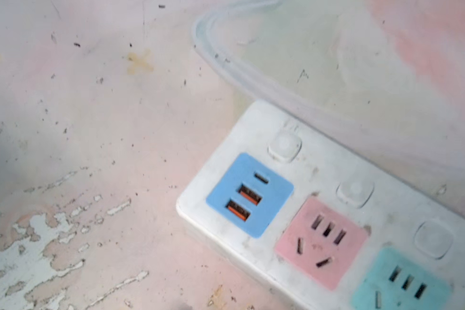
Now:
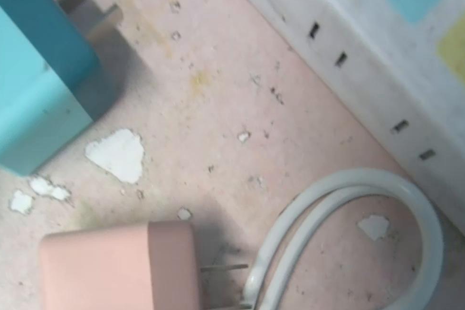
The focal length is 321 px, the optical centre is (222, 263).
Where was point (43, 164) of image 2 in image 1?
out of view
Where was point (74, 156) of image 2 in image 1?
out of view
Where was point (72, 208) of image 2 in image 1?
out of view
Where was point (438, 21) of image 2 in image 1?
out of view
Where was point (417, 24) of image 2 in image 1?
out of view
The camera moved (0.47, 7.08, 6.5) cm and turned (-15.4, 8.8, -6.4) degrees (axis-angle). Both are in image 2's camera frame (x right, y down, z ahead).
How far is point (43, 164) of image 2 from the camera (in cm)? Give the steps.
Match in image 1: out of view, so can't triangulate
Depth ≈ 11.6 cm
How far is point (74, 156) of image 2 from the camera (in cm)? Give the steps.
Match in image 1: out of view, so can't triangulate
Depth ≈ 11.8 cm
